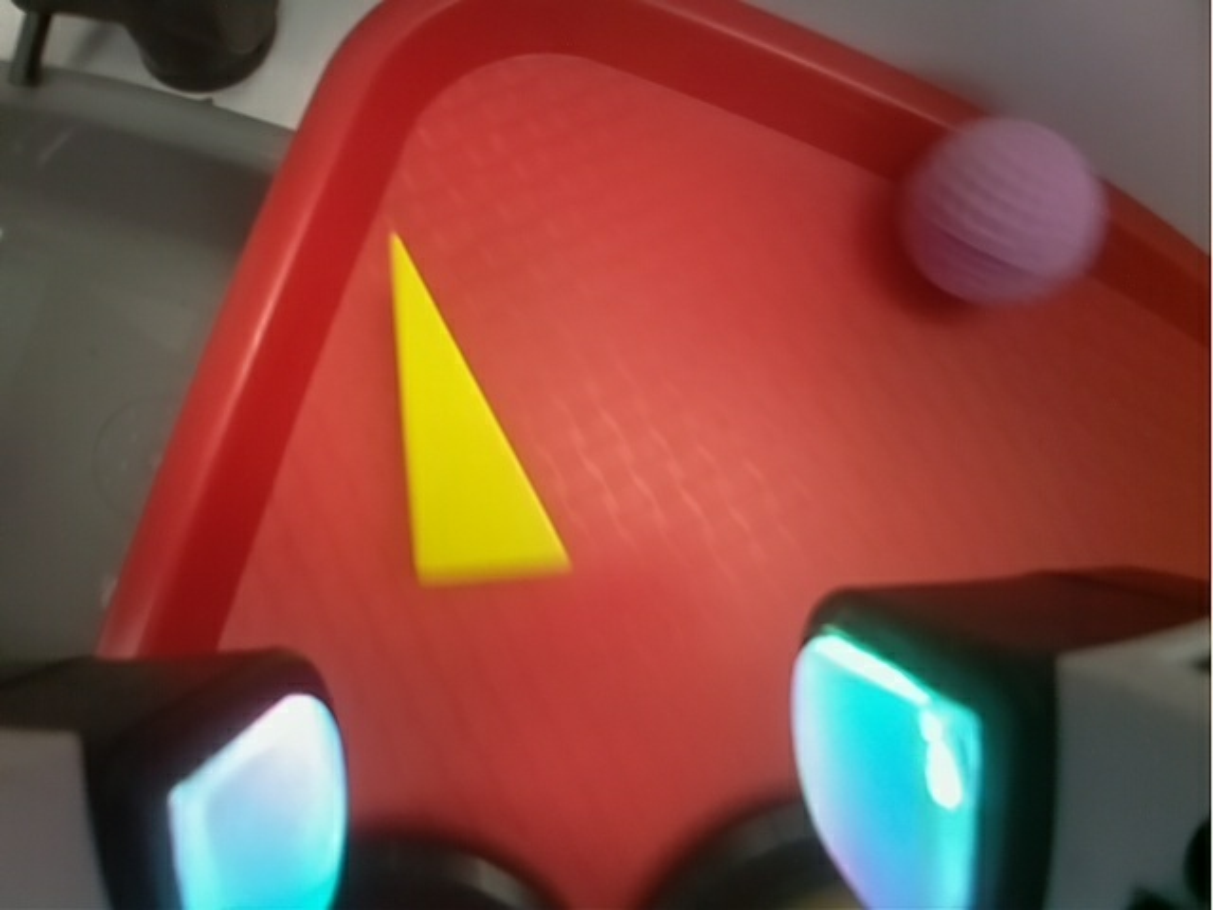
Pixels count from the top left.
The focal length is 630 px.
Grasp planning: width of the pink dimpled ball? The physical width of the pink dimpled ball comes out to 1.7 in.
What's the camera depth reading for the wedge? The wedge has a depth from the camera of 4.2 in.
